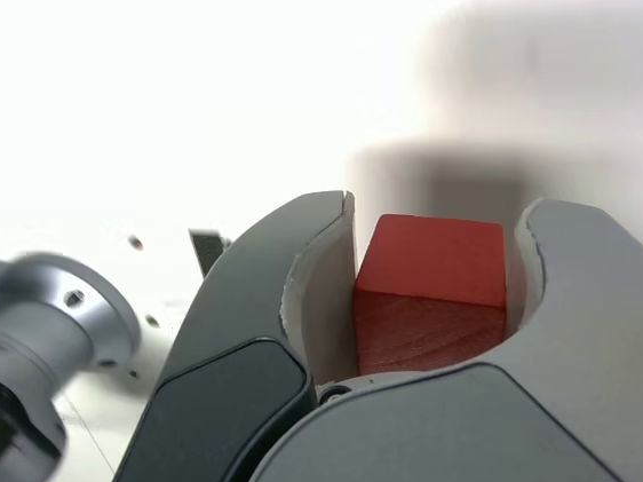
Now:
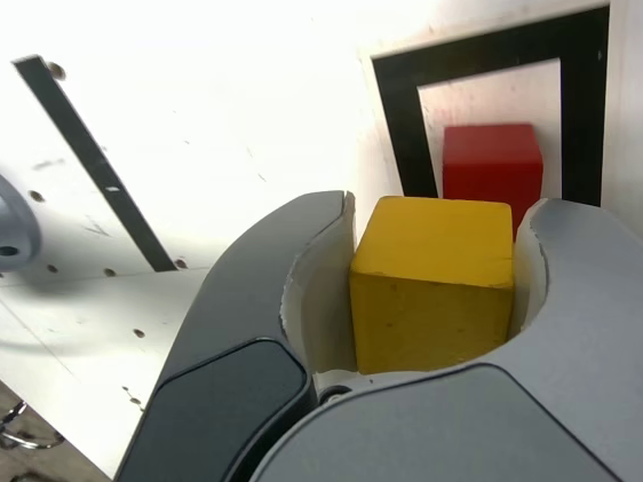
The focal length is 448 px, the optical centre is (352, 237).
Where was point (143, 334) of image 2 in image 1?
hidden
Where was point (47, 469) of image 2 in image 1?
out of view
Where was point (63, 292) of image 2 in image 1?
[134, 393]
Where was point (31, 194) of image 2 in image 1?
[147, 317]
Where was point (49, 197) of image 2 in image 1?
[163, 324]
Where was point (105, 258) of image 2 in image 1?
hidden
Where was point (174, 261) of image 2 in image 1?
hidden
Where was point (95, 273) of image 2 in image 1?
hidden
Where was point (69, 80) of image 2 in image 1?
hidden
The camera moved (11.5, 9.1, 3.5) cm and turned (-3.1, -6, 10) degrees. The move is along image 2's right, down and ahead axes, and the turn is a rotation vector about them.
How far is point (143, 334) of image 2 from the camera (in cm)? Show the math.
Same point in image 1: hidden, so can't triangulate
Estimated depth ≈ 37.2 cm
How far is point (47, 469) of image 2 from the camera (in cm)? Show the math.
Same point in image 1: out of view, so can't triangulate
Estimated depth ≈ 241.4 cm
